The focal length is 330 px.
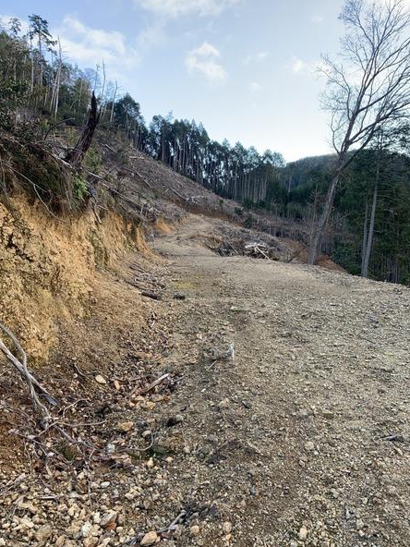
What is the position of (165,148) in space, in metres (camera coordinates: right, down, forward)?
(-6.57, -20.96, 55.43)

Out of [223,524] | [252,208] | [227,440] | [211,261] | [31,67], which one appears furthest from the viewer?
[252,208]

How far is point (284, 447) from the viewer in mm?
2551

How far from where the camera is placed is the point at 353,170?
887 inches

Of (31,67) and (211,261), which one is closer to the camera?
(211,261)

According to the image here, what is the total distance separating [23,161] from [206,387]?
334 centimetres

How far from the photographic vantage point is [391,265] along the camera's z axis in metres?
25.0

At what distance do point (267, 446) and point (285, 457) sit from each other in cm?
16

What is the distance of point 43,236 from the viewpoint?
3.96m

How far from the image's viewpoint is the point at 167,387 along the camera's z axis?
3.42 m

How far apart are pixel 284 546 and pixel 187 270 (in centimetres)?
728

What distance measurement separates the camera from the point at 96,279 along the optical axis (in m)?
4.94

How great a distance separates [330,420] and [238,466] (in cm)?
99

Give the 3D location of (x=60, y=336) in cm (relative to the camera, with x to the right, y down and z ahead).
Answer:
(-149, 65, 341)

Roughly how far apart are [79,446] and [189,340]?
2170 millimetres

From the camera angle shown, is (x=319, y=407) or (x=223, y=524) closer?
(x=223, y=524)

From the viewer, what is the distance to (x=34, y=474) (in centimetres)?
211

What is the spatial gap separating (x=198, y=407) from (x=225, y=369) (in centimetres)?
69

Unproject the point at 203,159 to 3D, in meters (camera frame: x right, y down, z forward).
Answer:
(-0.24, -19.87, 57.65)

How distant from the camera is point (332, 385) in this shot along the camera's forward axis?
3417 mm

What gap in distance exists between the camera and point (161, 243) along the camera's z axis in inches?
579

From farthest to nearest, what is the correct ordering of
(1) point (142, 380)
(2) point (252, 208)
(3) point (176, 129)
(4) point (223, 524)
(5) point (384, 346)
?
1. (3) point (176, 129)
2. (2) point (252, 208)
3. (5) point (384, 346)
4. (1) point (142, 380)
5. (4) point (223, 524)

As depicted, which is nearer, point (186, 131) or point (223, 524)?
point (223, 524)
